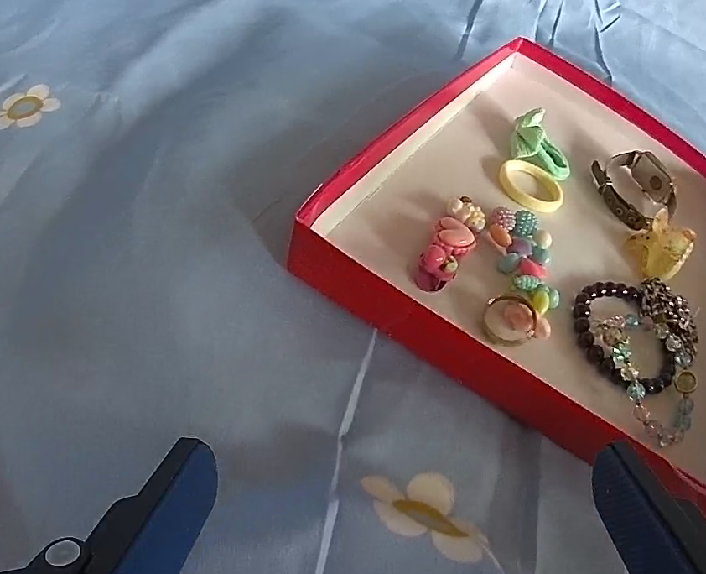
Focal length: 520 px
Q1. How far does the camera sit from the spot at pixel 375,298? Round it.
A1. Roughly 0.18 m.

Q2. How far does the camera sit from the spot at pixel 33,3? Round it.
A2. Roughly 0.35 m.

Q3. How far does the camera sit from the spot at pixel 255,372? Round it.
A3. Roughly 0.17 m.

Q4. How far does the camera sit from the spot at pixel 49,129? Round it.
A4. Roughly 0.25 m.

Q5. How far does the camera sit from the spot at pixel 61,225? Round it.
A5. Roughly 0.21 m.

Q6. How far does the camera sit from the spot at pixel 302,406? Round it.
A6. Roughly 0.16 m.

